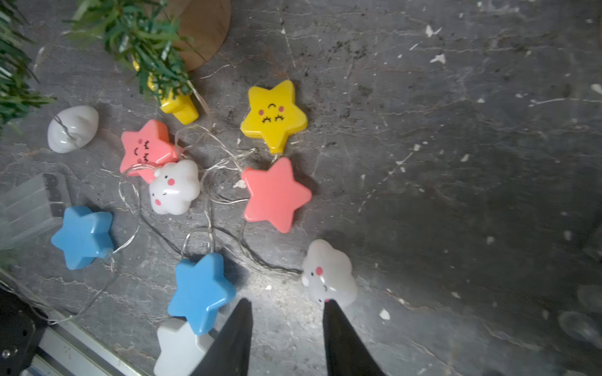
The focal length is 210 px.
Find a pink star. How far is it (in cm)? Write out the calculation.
Location: (279, 195)
Edge pixels: (250, 197), (311, 193)
Span in pixels = √((311 - 250)² + (197 - 193)²) = 61 px
Actual span ≈ 5.0 cm
Depth = focal length · actual span / span in pixels = 210 · 5.0 / 61 = 17.2 cm
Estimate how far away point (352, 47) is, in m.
0.188
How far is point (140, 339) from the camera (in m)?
0.204
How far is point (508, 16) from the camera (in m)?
0.170
